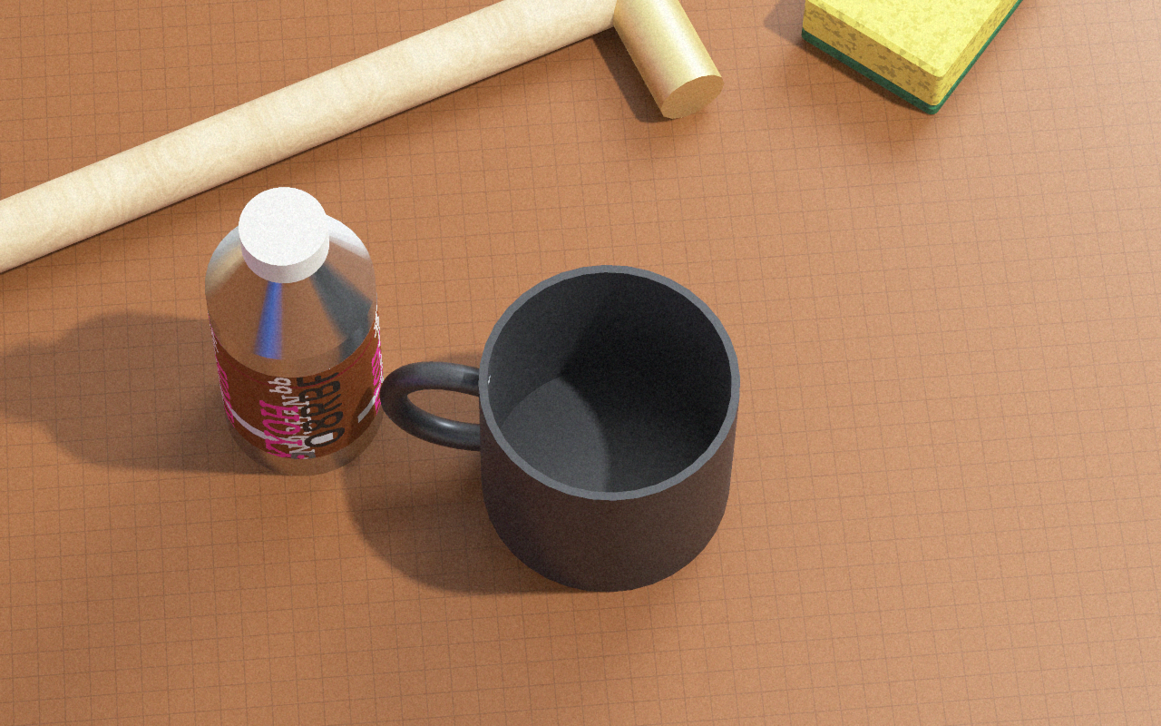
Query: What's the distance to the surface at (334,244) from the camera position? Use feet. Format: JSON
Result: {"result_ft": 4.4}
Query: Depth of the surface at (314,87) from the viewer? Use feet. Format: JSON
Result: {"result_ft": 4.8}
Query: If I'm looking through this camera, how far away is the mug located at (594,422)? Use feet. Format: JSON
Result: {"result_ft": 4.7}
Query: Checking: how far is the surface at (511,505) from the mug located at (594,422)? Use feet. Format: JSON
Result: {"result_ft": 0.2}
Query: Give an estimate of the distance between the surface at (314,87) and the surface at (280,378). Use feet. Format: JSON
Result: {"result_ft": 0.5}
